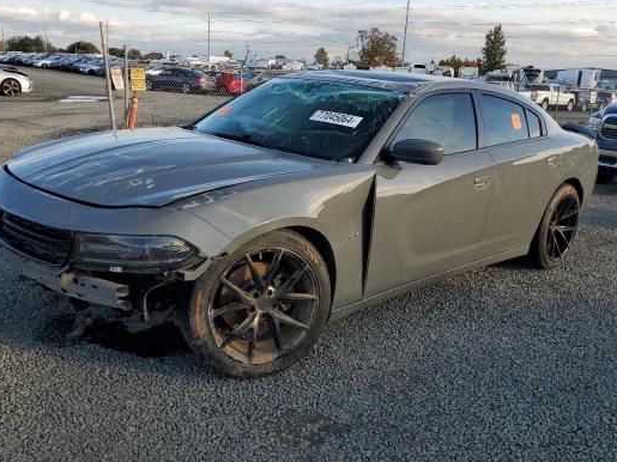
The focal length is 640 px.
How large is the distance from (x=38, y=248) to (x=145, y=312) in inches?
24.0

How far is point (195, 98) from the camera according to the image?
2651cm

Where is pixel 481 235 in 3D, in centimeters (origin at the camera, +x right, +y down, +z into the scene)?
(120, 3, 450)

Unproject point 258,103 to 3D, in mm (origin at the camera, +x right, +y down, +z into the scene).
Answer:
(-360, -912, 4547)

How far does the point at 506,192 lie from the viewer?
4623mm

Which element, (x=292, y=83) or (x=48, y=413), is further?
(x=292, y=83)

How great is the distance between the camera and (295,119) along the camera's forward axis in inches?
163

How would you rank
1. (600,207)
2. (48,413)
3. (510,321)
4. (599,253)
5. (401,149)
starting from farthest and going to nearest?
(600,207)
(599,253)
(510,321)
(401,149)
(48,413)

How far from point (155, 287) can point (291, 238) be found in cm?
73

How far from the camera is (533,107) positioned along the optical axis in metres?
5.27

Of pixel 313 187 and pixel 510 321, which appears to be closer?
pixel 313 187

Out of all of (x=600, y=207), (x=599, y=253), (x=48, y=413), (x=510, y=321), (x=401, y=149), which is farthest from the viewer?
(x=600, y=207)

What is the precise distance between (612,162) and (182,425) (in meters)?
8.69

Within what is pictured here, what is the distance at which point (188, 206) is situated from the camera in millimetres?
2922

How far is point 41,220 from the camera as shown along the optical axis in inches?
117

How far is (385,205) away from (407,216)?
0.76 feet

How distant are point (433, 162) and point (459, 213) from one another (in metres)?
0.67

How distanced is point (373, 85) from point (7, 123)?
11.9 metres

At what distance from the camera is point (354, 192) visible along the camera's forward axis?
3523 mm

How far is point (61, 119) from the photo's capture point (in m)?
15.2

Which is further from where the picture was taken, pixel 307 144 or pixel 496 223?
pixel 496 223

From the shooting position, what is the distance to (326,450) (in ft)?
9.13

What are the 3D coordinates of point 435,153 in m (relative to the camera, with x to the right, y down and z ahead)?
(0.72, -0.44, 3.63)
